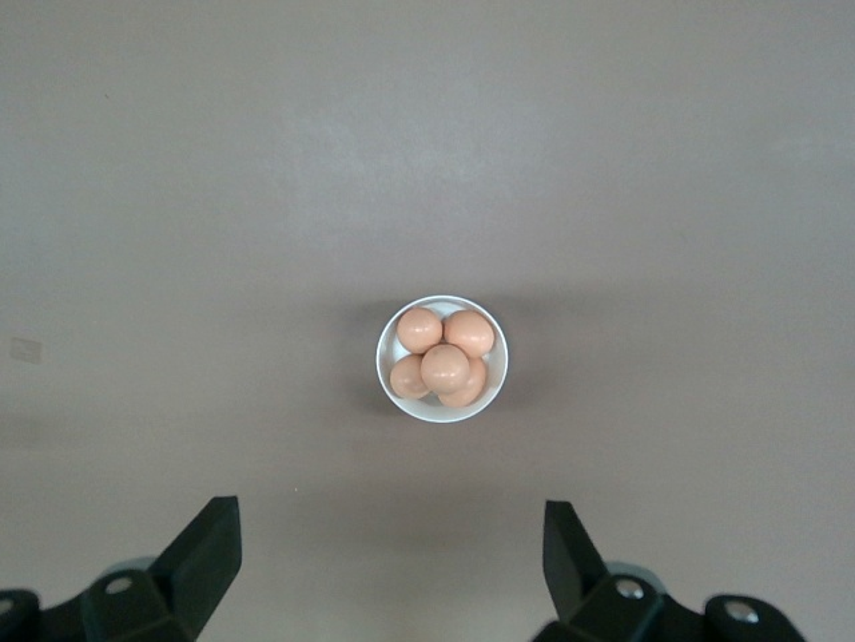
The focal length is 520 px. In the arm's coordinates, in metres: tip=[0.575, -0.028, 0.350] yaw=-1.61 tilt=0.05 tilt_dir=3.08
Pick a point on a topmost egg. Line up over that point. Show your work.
Topmost egg: at (420, 327)
Where the gripper would land: (415, 335)
Gap right in the picture ~ 0.005 m
Gap up in the picture ~ 0.007 m
Picture right, in the arm's axes = (cos(yaw), sin(yaw)) = (cos(-1.61), sin(-1.61)) = (-0.039, -0.999)
Picture up, in the arm's axes = (-sin(yaw), cos(yaw)) = (0.999, -0.039)
Move = gap right * picture right + gap up * picture up = 0.005 * (-0.039, -0.999) + 0.007 * (0.999, -0.039) = (0.007, -0.005) m
Goal = tip + move = (0.575, -0.028) + (0.007, -0.005) = (0.582, -0.033) m
Distance to move = sqrt(0.007**2 + (-0.005)**2) = 0.009 m
Already lined up (within 0.02 m)? 0.009 < 0.02, so yes
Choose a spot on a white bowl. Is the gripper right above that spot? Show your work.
White bowl: at (425, 408)
Where the gripper would land: (415, 335)
Gap right in the picture ~ 0.008 m
Gap up in the picture ~ -0.075 m
Picture right, in the arm's axes = (cos(yaw), sin(yaw)) = (cos(-1.61), sin(-1.61)) = (-0.039, -0.999)
Picture up, in the arm's axes = (-sin(yaw), cos(yaw)) = (0.999, -0.039)
Move = gap right * picture right + gap up * picture up = 0.008 * (-0.039, -0.999) + (-0.075) * (0.999, -0.039) = (-0.075, -0.005) m
Goal = tip + move = (0.575, -0.028) + (-0.075, -0.005) = (0.500, -0.033) m
Distance to move = sqrt((-0.075)**2 + (-0.005)**2) = 0.075 m
Lined up (within 0.02 m)? 0.075 >= 0.02, so no
